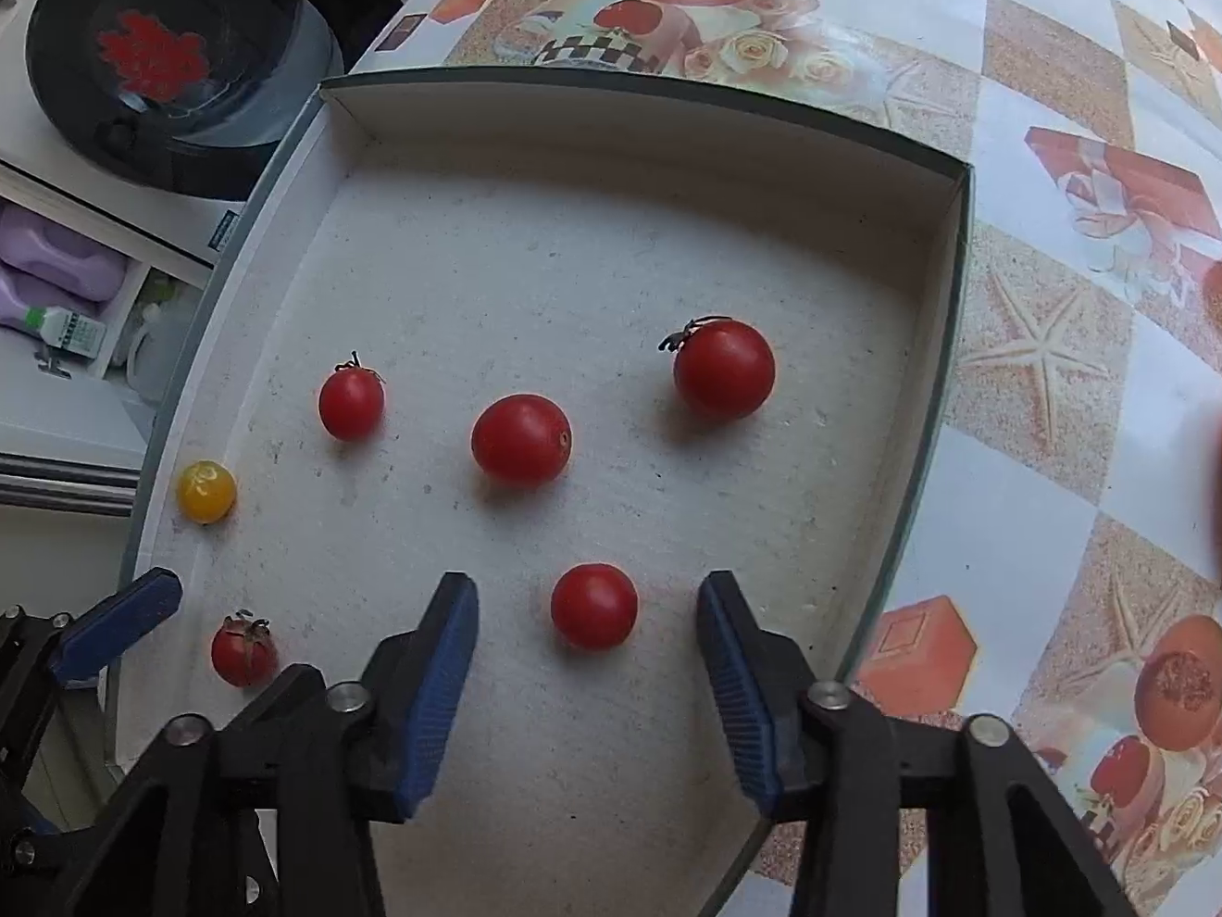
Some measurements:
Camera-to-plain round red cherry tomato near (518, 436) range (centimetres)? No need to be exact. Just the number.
13
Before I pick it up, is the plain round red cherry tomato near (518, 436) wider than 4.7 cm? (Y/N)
N
